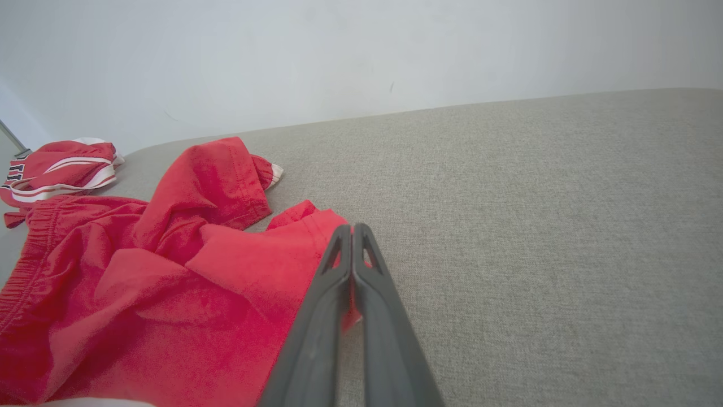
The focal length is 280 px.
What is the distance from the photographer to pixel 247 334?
0.524 feet

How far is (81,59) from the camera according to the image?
0.654m

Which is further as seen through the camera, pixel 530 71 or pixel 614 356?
pixel 530 71

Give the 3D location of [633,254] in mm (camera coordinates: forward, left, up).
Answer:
(157, -157, -17)

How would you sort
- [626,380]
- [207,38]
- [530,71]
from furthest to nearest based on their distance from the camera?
[207,38] → [530,71] → [626,380]

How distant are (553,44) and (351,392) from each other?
594mm

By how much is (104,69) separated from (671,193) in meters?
1.057

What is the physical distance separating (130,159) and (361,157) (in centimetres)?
47.5

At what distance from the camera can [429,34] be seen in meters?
0.484

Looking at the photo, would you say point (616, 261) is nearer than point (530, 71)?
Yes

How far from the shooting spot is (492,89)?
20.21 inches

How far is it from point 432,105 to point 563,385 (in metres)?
0.537

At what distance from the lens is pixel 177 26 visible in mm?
564

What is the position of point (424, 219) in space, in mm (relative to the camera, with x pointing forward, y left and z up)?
(207, -45, 5)

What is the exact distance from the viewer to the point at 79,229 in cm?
20.8

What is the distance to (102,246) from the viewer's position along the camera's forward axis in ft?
0.668

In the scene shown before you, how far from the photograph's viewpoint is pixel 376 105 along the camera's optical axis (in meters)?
0.580
